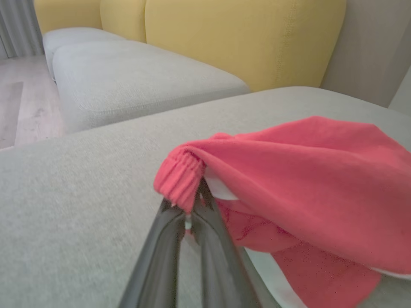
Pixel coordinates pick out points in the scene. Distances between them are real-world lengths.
Please compute the straight-line distance between point column 393, row 85 and point column 374, row 49. Reply in plain English.
About 21.9 centimeters apart.
In this image, which is closer: point column 285, row 51 or point column 393, row 85? Reply in plain English.
Point column 285, row 51, it seems.
distance camera point column 223, row 31
Reply in plain English.
About 83.4 centimeters from the camera.
For this photo, is point column 75, row 232 or point column 202, row 33 closer to the camera? Reply in plain English.
Point column 75, row 232 is closer.
Say the depth of point column 343, row 105. Reply in plain English.
Roughly 47.3 centimeters.
What is the distance between the camera and point column 374, row 49? Reply in plain English.
73.9 centimeters.
Length of the straight line joining point column 223, row 31 and point column 202, row 33? Reply in plain English.
Roughly 14.4 centimeters in a straight line.
